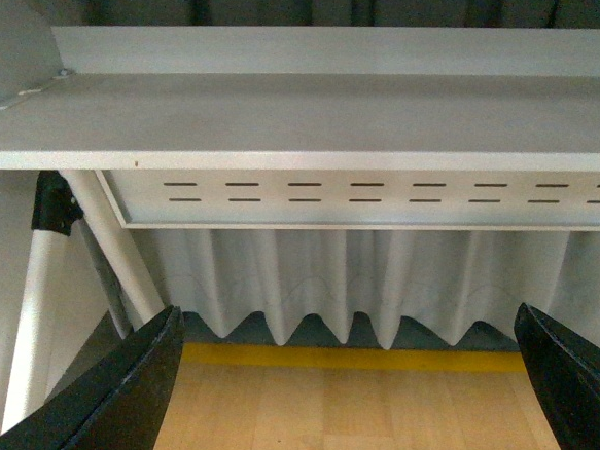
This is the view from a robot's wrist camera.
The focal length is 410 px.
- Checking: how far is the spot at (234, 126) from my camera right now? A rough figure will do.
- 42 centimeters
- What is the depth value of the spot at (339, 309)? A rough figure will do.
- 75 centimeters
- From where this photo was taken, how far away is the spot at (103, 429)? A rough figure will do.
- 7 centimeters
